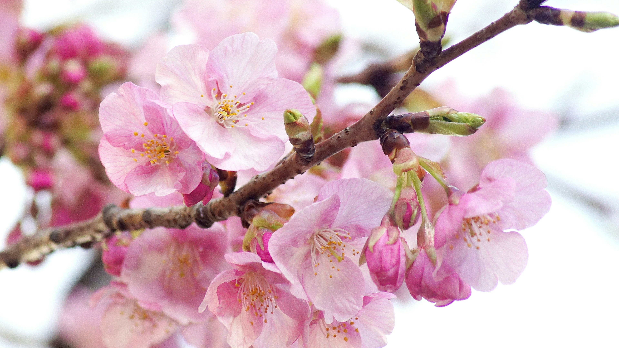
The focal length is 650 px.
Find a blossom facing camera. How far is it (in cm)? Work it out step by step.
Pixel: (232, 99)
Endpoints: (170, 51), (284, 142)
Apparent span = √((284 - 170)² + (142 - 51)²) = 146 px
True span ≈ 3.2 cm
Depth = focal length × true span / apparent span = 650 × 3.2 / 146 = 14.2 cm
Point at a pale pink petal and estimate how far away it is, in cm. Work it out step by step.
Pixel: (487, 259)
Endpoints: (442, 261), (528, 256)
Apparent span = √((528 - 442)² + (261 - 256)²) = 86 px
True span ≈ 1.9 cm
Depth = focal length × true span / apparent span = 650 × 1.9 / 86 = 14.4 cm
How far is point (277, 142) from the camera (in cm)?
14.1
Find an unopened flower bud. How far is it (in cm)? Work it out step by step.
Pixel: (386, 257)
Endpoints: (383, 219), (389, 292)
Apparent span = √((389 - 383)² + (292 - 219)²) = 73 px
True span ≈ 1.4 cm
Depth = focal length × true span / apparent span = 650 × 1.4 / 73 = 12.5 cm
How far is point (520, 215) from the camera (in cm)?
14.1
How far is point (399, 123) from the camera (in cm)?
13.2
